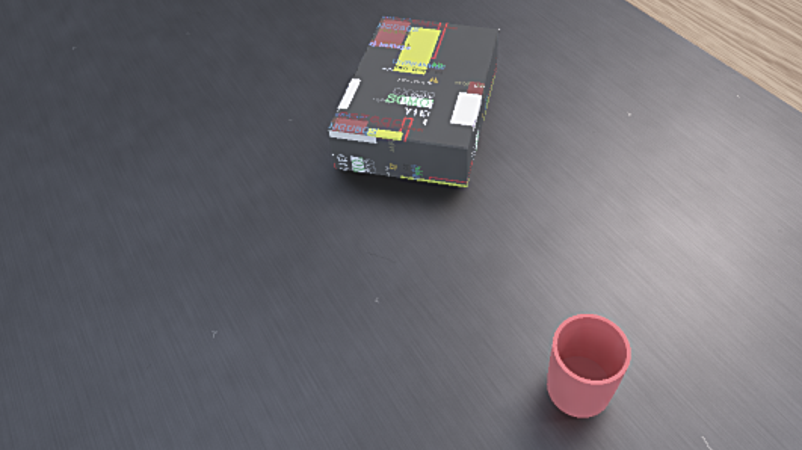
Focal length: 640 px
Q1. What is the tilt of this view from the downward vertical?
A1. 39 deg

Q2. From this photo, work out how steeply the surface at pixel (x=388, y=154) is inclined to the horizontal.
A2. 90 deg

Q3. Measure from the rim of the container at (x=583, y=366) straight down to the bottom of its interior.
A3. 1.2 inches

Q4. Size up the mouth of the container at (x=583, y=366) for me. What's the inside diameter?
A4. 1.1 inches

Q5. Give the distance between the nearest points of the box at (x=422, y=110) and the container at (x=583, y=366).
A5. 4.3 inches

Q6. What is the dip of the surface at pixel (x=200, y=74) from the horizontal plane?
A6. 0 deg

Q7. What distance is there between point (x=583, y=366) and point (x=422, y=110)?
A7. 6.1 inches

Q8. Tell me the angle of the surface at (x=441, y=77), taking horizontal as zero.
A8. 0 deg

